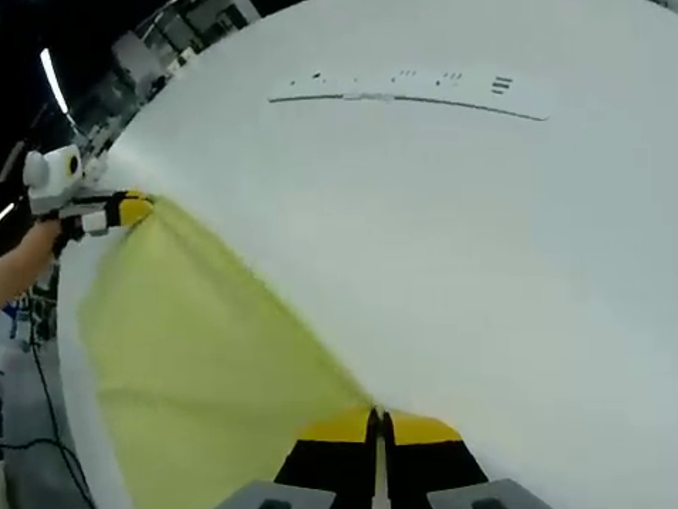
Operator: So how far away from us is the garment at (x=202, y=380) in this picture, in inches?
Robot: about 6.6 in
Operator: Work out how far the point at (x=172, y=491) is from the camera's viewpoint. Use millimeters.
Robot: about 137 mm
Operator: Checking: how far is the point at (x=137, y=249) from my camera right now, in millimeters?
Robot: about 301 mm
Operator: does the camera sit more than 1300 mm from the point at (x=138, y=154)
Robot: nope
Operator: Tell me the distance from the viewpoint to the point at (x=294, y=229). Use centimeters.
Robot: about 19.1 cm
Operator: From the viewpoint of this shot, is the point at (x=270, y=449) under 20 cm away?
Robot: yep
